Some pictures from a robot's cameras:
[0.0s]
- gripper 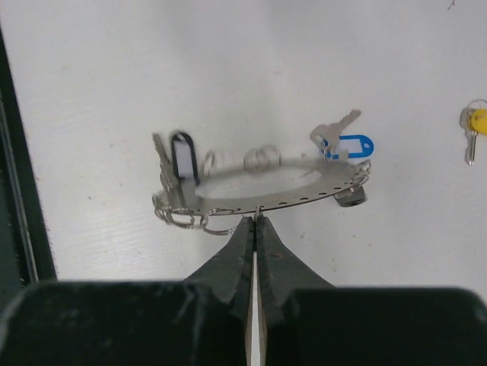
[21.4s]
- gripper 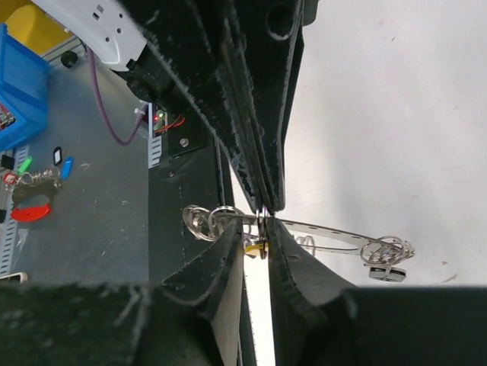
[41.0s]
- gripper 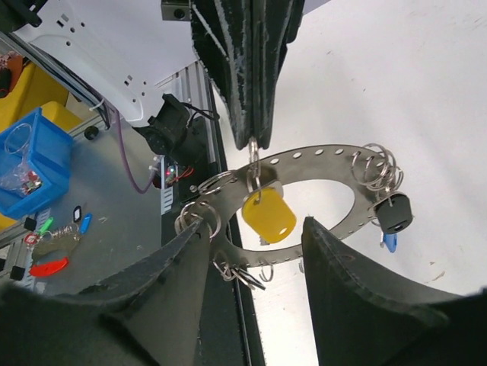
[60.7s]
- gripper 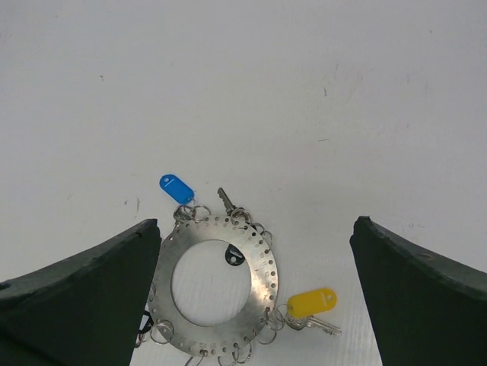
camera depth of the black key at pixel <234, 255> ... 350 millimetres.
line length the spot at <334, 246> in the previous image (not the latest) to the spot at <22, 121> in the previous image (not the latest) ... 996 millimetres.
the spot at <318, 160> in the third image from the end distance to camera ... 438 millimetres.
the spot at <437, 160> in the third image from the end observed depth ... 372 millimetres.
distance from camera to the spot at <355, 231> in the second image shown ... 388 millimetres.
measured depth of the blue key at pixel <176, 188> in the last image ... 386 millimetres.
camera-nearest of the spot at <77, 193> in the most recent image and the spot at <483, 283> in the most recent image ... The spot at <483, 283> in the most recent image.
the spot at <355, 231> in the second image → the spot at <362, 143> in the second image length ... 116 millimetres.
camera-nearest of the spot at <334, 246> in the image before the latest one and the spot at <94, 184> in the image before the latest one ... The spot at <334, 246> in the image before the latest one.
